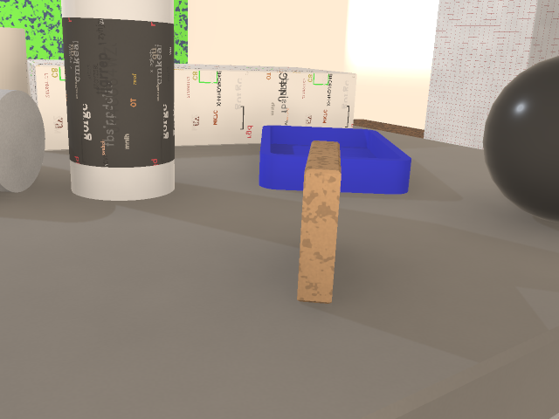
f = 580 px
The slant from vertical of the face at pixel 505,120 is 14°.
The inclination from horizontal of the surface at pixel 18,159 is 90°.
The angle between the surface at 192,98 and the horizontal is 90°.
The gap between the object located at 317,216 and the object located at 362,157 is 8.1 cm.
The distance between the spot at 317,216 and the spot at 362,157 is 21.1 cm.
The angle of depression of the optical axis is 16°.
